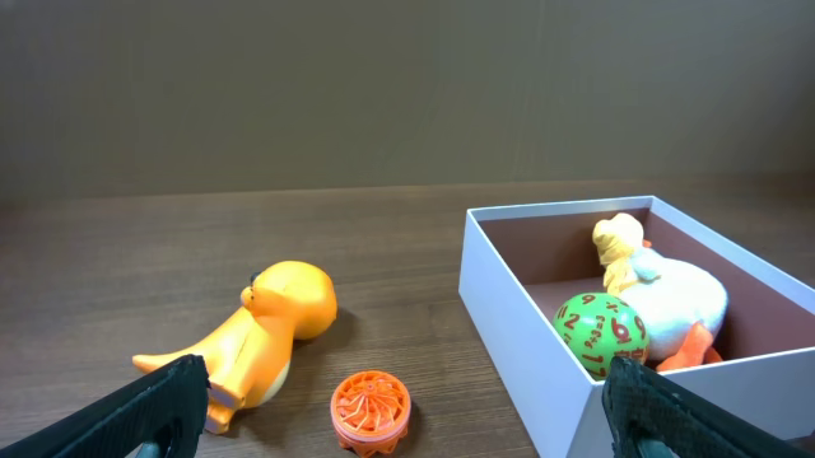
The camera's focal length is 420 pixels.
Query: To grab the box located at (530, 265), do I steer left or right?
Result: Right.
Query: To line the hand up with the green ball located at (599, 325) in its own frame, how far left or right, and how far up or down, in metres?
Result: Right: 0.130 m and down: 0.109 m.
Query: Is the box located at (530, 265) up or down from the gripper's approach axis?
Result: Down.
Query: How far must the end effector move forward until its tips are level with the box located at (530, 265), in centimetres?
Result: 27.8 cm.
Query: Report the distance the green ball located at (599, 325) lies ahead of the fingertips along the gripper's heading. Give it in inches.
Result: 6.0 in.
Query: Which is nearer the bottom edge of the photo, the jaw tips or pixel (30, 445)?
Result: Pixel (30, 445).
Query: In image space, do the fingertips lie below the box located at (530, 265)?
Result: Yes.
